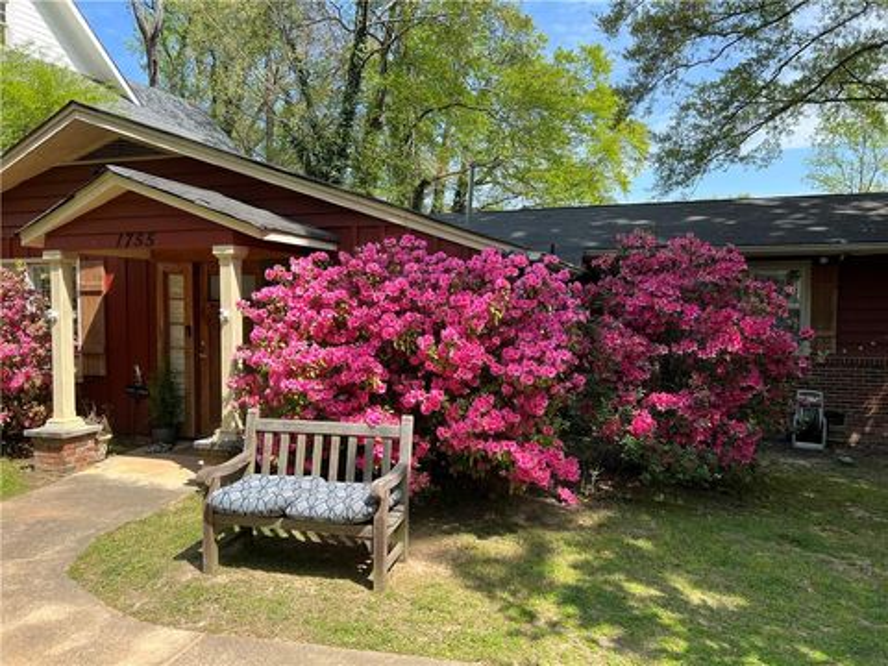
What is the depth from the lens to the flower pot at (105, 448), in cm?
750.0
